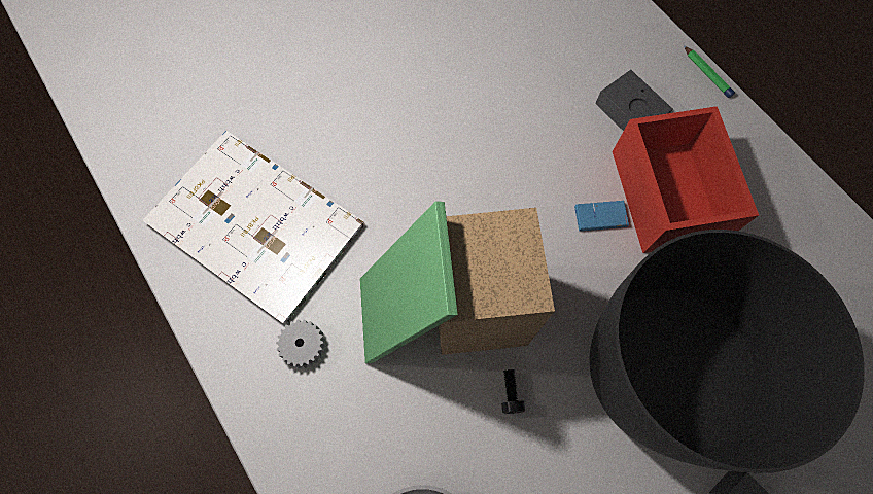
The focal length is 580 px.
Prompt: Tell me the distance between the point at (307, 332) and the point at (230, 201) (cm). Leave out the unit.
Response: 18.2

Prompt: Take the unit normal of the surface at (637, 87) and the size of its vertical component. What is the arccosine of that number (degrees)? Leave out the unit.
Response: 2

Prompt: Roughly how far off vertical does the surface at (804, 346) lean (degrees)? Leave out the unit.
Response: 4

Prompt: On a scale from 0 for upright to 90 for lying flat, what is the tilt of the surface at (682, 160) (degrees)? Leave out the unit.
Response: 90

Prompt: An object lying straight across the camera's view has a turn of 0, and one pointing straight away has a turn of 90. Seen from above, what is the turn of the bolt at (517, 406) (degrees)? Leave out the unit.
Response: 85

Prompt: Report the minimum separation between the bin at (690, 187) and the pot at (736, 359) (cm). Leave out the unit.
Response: 3.1

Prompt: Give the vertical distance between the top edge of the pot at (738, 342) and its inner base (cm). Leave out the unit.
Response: 13.9

